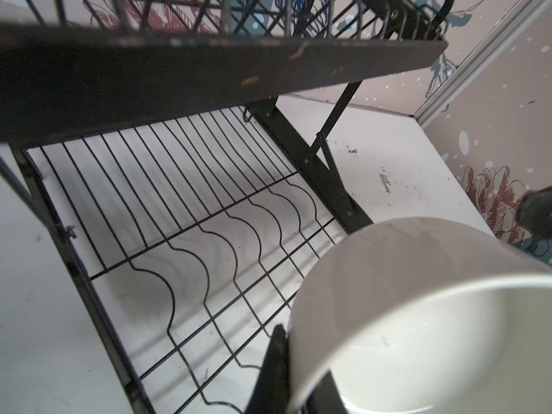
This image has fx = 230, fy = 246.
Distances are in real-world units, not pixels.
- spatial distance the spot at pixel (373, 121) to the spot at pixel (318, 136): 37.8 centimetres
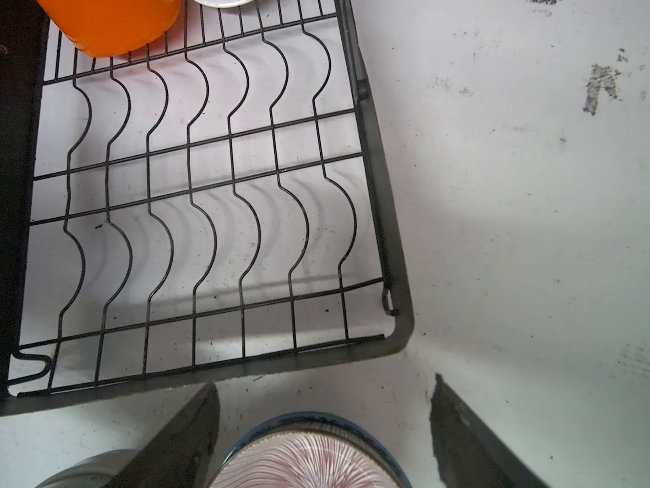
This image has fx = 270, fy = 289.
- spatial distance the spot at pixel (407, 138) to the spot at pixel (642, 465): 25.9 centimetres
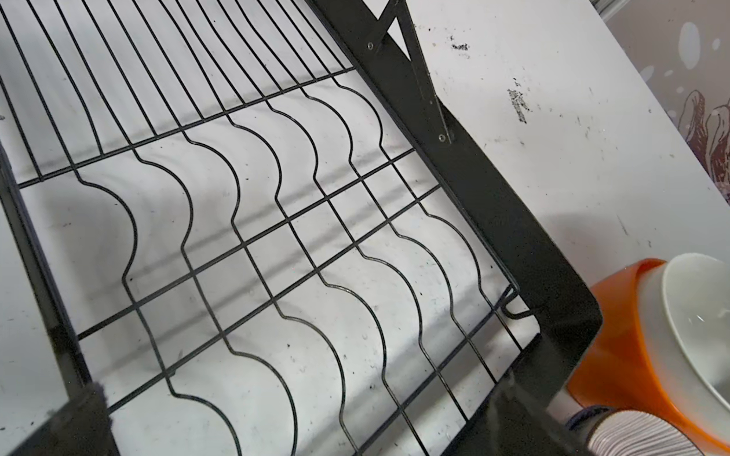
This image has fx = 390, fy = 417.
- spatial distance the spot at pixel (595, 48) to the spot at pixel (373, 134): 47.3 centimetres
